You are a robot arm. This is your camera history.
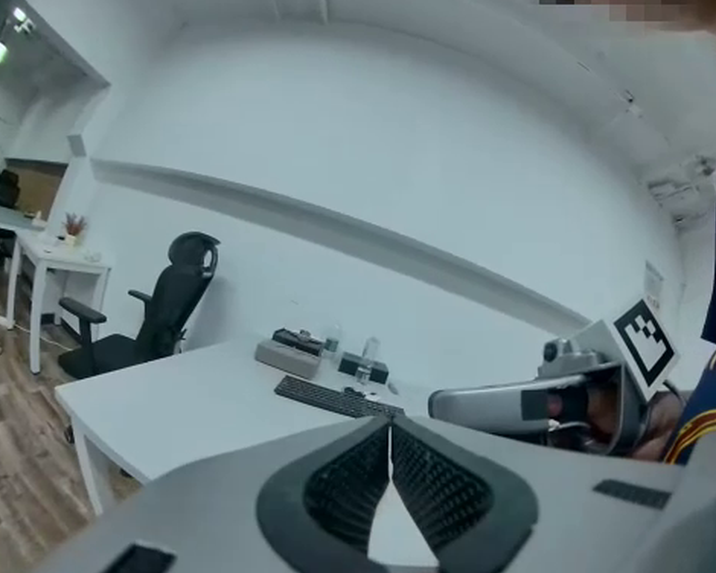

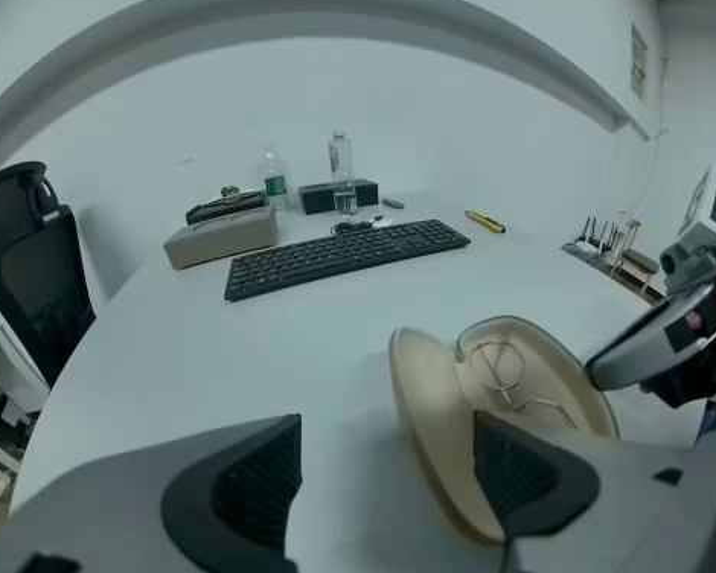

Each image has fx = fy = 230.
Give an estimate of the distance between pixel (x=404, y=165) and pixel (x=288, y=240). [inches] around 23.0 inches
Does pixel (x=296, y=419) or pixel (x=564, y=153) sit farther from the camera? pixel (x=564, y=153)
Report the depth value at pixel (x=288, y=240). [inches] around 21.1 inches
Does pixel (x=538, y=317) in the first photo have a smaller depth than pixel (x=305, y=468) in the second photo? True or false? false
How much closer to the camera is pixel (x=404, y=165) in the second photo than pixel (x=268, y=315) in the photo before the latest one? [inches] 16.5 inches
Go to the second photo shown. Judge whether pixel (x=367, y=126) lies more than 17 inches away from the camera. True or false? true
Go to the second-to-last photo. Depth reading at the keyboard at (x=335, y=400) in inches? around 27.5 inches
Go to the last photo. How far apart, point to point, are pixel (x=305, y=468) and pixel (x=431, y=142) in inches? around 40.6 inches
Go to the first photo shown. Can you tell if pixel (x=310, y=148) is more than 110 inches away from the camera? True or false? false
